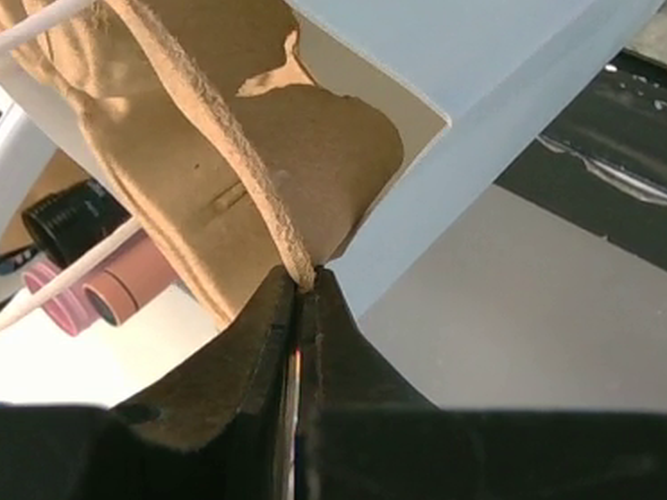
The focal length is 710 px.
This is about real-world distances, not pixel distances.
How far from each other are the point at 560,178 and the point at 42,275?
25.98 inches

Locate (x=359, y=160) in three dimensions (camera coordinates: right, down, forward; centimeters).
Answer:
(0.6, -2.1, 16.5)

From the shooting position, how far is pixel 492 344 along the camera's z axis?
601mm

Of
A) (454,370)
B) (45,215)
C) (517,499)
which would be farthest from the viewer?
(45,215)

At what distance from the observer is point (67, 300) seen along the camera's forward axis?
33.89 inches

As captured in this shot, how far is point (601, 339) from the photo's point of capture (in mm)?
511

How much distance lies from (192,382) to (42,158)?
45.8cm

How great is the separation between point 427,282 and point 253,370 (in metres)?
0.523

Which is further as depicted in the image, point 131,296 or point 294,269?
point 131,296

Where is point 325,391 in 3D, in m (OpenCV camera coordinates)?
(-0.001, 0.017, 0.085)

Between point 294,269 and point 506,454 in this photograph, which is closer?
point 506,454

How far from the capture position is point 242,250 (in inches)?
7.32

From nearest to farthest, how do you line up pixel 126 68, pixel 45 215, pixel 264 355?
pixel 264 355
pixel 126 68
pixel 45 215

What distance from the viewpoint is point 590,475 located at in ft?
0.107

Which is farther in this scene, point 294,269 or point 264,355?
point 294,269

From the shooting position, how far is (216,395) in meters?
0.084

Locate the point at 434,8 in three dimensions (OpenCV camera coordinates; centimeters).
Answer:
(1.9, -4.6, 13.2)

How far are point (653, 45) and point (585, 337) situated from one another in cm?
23.4

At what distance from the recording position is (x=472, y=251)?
0.543 metres

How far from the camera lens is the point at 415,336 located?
672mm

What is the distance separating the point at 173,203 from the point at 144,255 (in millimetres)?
673

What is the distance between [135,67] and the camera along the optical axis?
0.187 metres
